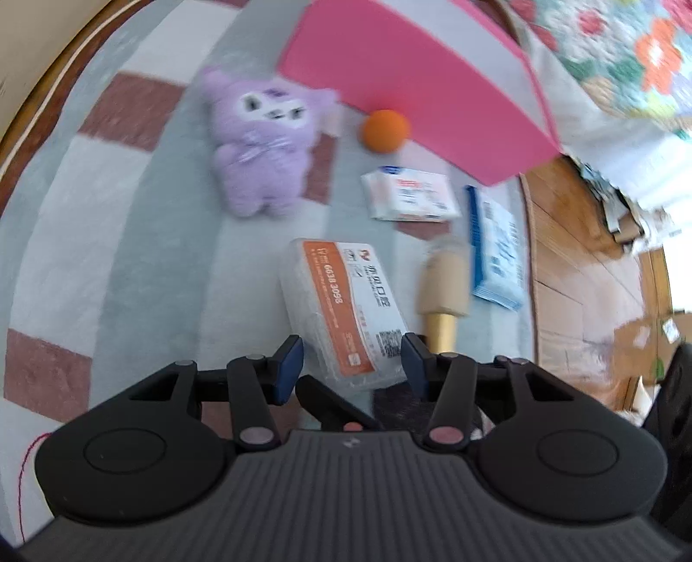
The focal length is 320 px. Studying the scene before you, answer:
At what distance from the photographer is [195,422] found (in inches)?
2.40

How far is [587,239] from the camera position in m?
0.591

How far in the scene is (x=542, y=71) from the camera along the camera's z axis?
1.255ft

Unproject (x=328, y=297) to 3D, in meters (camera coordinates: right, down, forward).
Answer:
(-0.011, 0.015, 0.159)

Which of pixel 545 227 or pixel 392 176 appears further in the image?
pixel 545 227

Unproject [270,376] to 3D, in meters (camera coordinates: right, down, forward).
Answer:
(-0.027, 0.037, 0.102)

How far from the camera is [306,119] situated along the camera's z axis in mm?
210

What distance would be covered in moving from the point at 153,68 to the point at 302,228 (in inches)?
7.45

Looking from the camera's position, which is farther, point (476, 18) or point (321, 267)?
point (476, 18)

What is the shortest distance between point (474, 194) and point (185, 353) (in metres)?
0.317

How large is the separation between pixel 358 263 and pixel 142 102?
0.202 metres

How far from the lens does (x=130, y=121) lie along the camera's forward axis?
0.177 meters

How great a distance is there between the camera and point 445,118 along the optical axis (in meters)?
0.277

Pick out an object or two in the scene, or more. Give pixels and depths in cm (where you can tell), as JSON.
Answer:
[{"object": "clear dental box", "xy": [342, 311]}, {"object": "pink bin", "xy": [415, 82], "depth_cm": 24.3}]

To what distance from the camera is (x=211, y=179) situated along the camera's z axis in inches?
7.93

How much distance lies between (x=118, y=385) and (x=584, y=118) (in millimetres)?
695

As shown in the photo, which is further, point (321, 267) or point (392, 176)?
point (392, 176)

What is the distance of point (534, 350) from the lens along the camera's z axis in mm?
351
